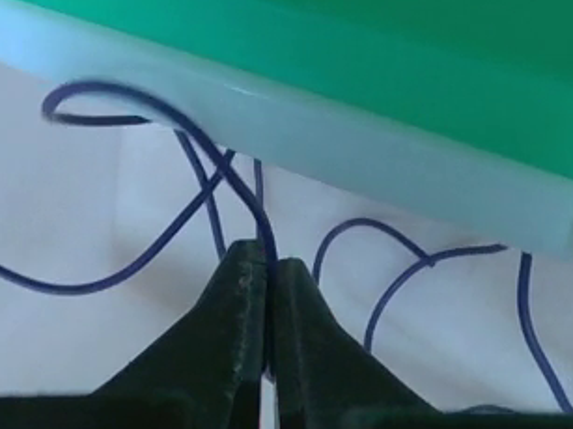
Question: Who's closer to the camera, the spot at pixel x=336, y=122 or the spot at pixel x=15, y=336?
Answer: The spot at pixel x=336, y=122.

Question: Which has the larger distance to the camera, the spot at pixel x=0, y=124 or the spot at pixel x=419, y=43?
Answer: The spot at pixel x=0, y=124.

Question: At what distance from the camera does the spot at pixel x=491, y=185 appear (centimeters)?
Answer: About 9 cm.

